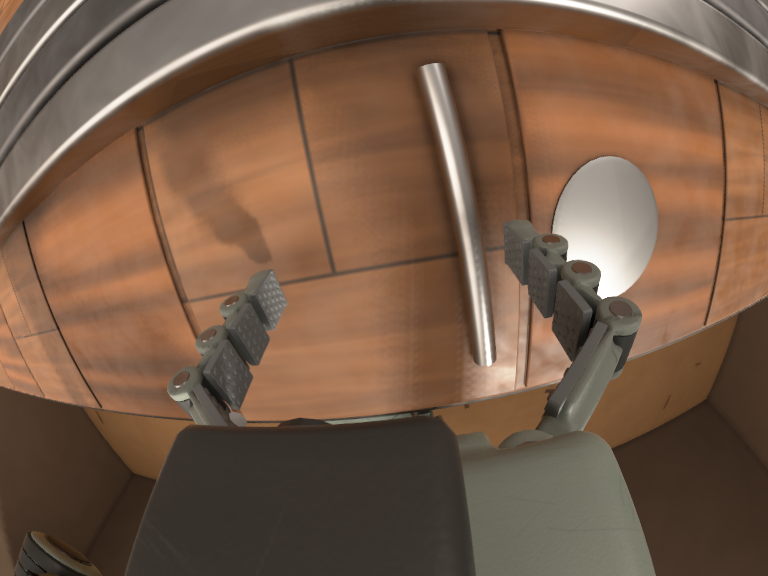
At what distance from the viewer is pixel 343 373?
8.08 inches

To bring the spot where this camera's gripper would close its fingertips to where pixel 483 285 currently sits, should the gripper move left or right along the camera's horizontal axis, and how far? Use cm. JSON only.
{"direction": "right", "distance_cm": 5.4}

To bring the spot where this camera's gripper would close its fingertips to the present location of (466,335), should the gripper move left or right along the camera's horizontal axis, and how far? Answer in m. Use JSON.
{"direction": "right", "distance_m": 0.052}

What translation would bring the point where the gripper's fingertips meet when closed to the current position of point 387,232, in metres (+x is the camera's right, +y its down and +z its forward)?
(0.000, -0.019, 0.020)

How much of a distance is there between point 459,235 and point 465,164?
3.8cm

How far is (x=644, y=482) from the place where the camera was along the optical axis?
1117 mm

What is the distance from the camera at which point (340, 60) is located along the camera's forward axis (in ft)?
0.435

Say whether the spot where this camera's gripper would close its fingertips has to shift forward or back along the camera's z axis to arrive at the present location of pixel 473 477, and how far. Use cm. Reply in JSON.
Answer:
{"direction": "back", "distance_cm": 11.3}

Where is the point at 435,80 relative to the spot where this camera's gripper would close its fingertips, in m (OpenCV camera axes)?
(0.024, -0.091, -0.022)

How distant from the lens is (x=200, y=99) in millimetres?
137

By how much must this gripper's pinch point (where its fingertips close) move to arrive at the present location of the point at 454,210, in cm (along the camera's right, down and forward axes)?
(3.5, -2.9, 0.6)

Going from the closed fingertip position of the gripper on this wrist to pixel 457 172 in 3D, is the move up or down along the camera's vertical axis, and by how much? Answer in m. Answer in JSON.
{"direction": "up", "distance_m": 0.047}

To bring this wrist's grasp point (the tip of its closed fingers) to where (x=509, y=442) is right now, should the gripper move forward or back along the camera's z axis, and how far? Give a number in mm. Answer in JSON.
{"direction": "back", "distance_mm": 98}

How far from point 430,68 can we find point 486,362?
0.175m

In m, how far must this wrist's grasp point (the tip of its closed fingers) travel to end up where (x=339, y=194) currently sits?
0.049

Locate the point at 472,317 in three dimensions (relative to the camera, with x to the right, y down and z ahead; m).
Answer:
(0.053, 0.018, 0.178)

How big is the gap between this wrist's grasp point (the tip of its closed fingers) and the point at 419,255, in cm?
3.1

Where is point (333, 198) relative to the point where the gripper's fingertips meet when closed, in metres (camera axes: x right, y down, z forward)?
(-0.030, -0.037, 0.013)

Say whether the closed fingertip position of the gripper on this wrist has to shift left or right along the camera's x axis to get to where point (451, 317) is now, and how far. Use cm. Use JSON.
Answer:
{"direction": "right", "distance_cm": 4.0}
